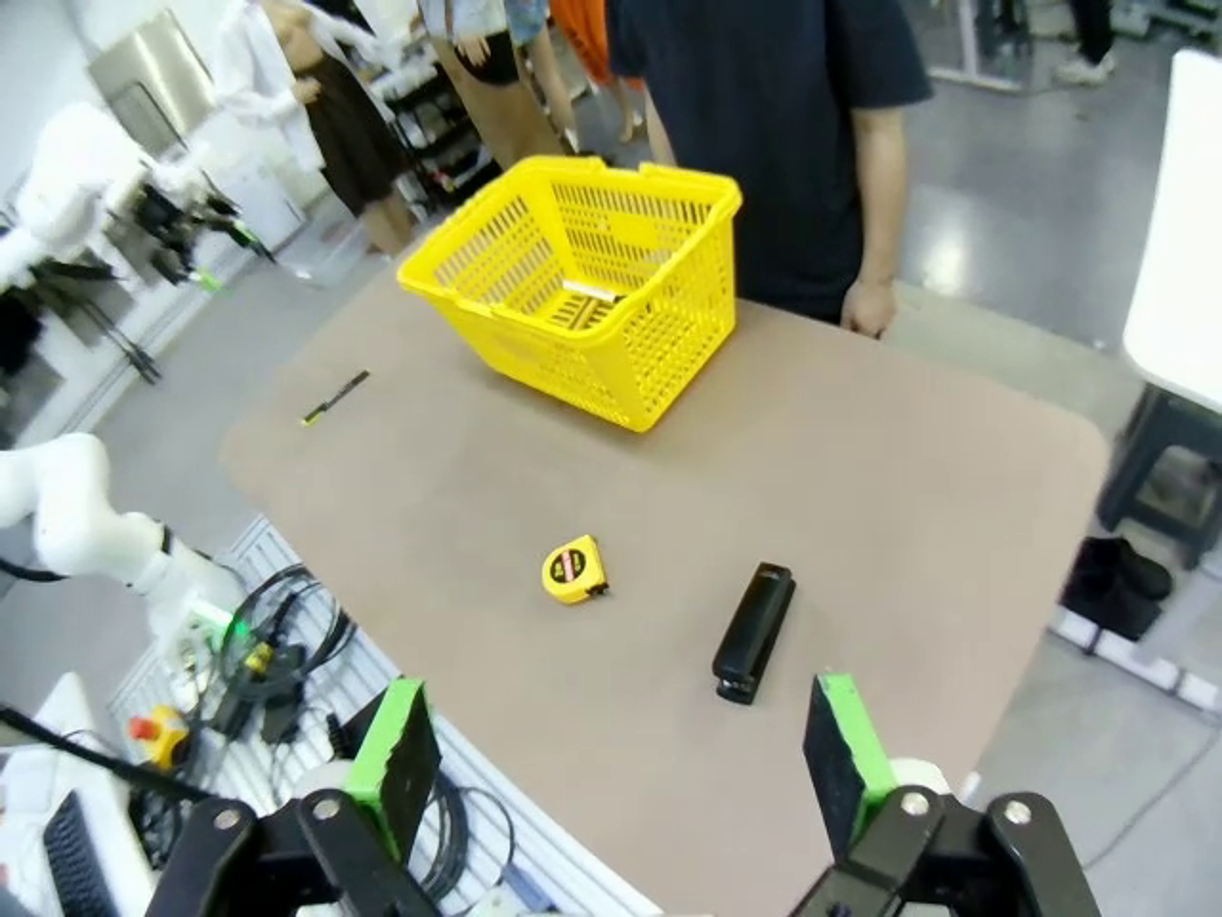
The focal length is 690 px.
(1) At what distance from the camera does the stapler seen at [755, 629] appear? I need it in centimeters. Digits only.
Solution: 55.3
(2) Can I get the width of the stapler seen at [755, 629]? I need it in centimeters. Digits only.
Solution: 4.2
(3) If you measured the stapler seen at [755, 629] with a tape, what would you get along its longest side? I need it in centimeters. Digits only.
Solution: 12.1
